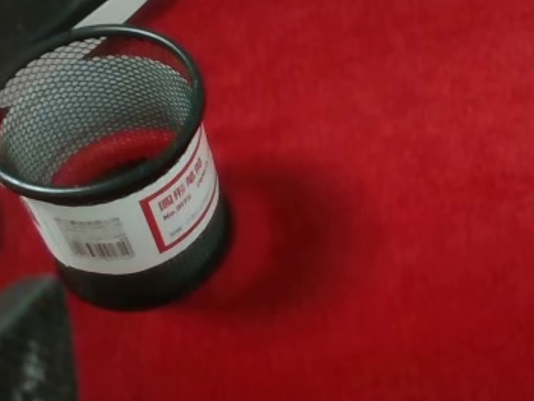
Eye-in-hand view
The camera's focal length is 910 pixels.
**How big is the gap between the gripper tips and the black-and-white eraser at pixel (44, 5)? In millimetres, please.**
431

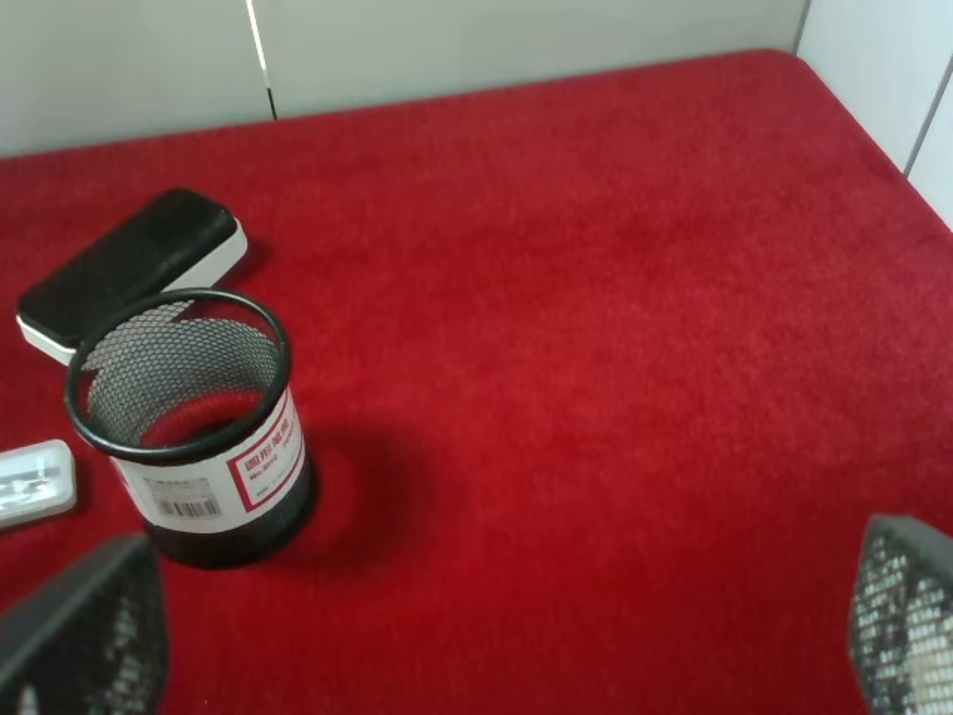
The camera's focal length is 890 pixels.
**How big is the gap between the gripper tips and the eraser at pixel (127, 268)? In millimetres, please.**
433

